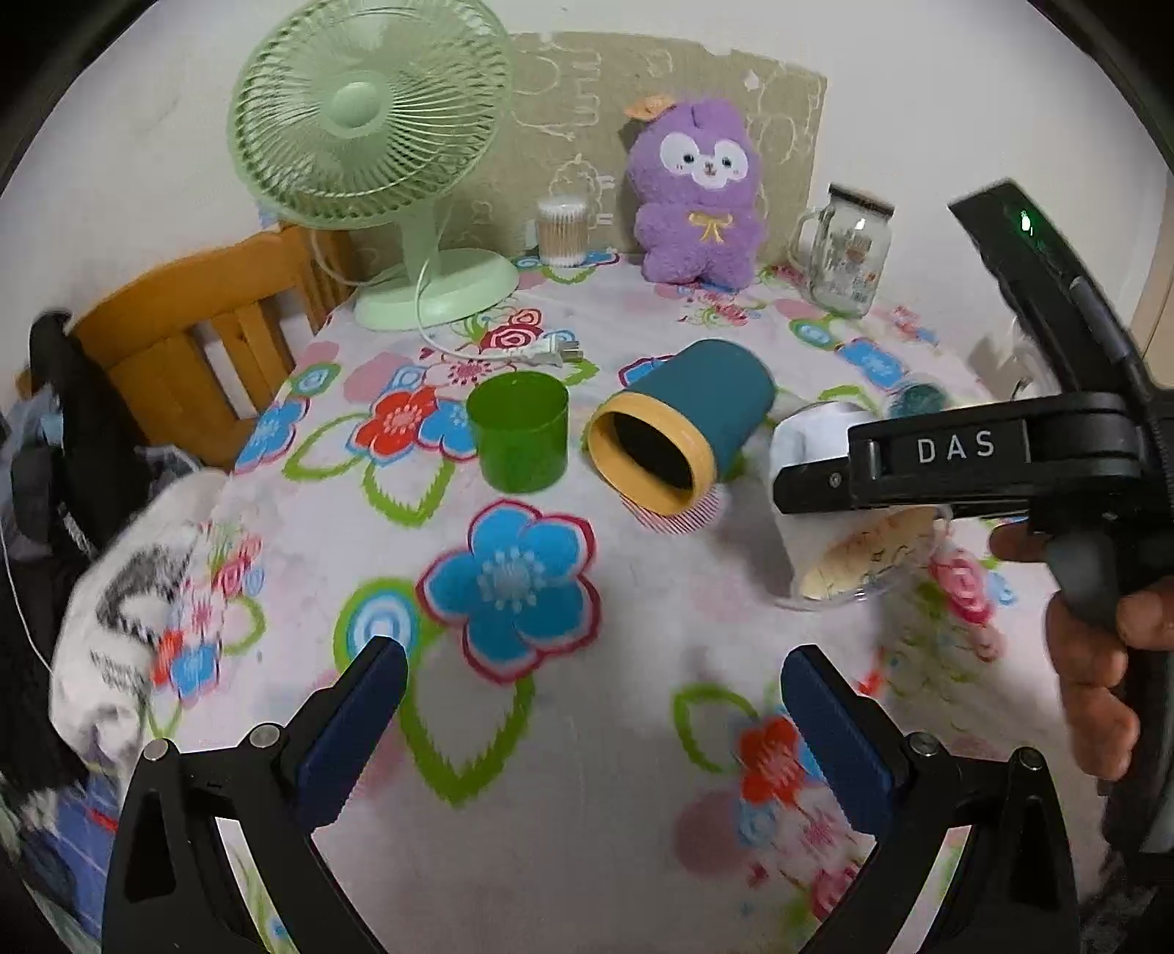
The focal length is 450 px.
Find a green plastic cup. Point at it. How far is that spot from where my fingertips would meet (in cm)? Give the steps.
Where the fingertips would meet: at (590, 629), depth ≈ 13.1 cm
Green plastic cup: at (519, 409), depth ≈ 23.8 cm
Forward = object depth - fingertip depth = 23.8 - 13.1 = 10.7 cm
Right of the fingertips ≈ -3.8 cm
Down from the fingertips ≈ -9.0 cm
Straight-line distance = √(forward² + right² + down²) = √(10.7² + (-3.8)² + (-9.0)²) = 14.5 cm
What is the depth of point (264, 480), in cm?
24.8
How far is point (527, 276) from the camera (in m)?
0.43
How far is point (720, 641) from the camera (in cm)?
18.8
